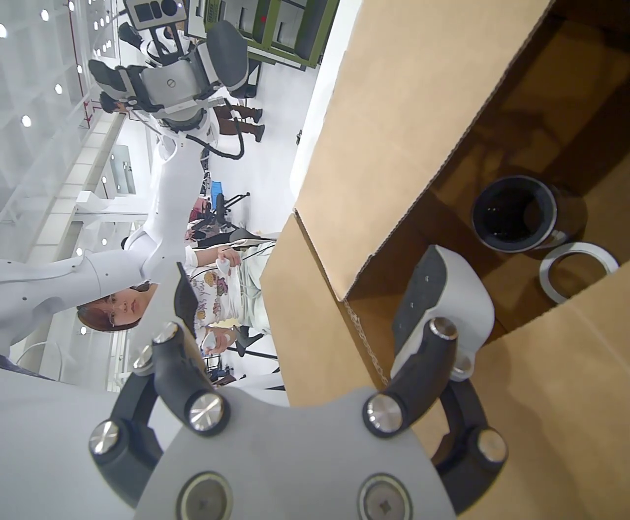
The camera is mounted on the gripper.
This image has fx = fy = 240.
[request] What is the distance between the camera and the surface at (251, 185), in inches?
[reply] 122.7
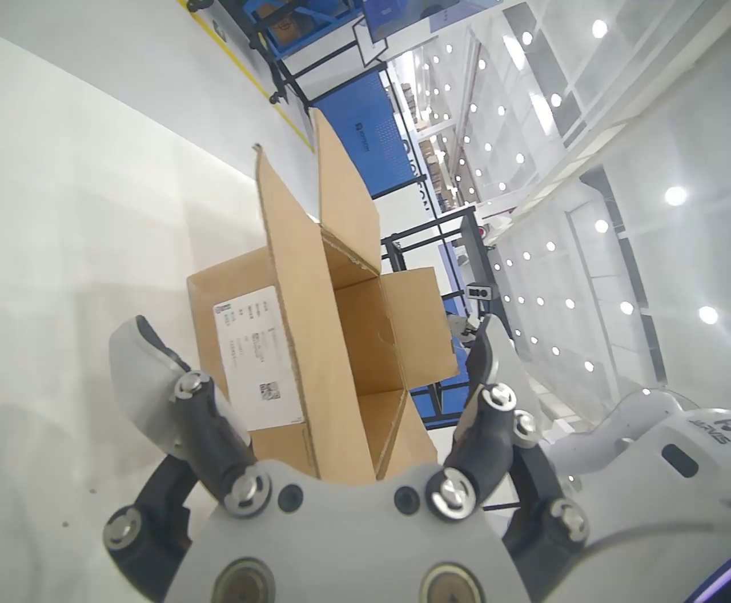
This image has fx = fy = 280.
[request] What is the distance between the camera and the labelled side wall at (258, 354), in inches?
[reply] 9.6
